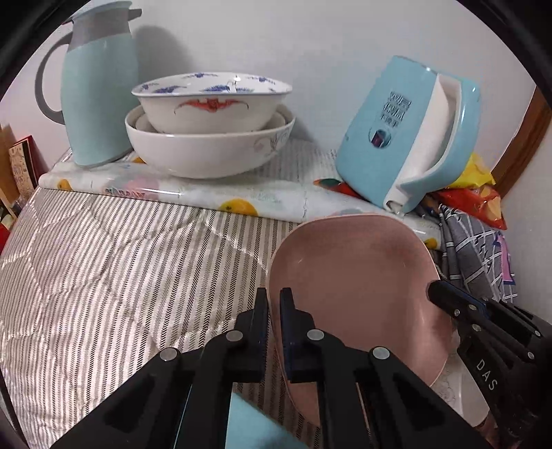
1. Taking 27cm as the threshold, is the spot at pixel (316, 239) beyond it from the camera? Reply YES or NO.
NO.
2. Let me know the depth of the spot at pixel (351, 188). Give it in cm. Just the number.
27.0
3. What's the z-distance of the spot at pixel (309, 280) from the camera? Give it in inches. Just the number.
6.1
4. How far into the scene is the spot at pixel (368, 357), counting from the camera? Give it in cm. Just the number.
6.8
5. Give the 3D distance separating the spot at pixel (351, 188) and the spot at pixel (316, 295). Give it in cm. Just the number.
17.8
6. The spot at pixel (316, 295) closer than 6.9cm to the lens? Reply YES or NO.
NO.
